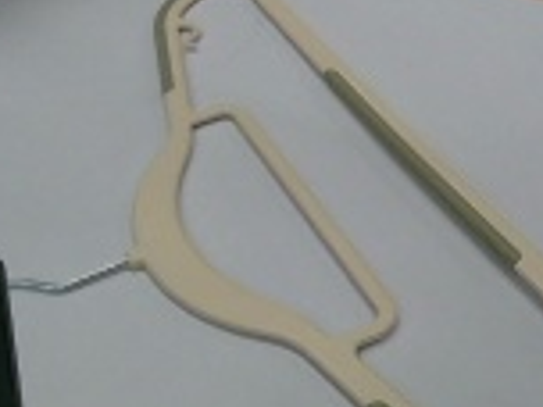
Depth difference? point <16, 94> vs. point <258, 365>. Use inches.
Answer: roughly 6 inches
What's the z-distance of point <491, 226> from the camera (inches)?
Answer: roughly 11 inches
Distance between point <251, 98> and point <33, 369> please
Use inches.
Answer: roughly 7 inches
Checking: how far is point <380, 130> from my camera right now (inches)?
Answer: roughly 13 inches
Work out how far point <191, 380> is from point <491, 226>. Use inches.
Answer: roughly 5 inches
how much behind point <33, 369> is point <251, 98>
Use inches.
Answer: roughly 4 inches
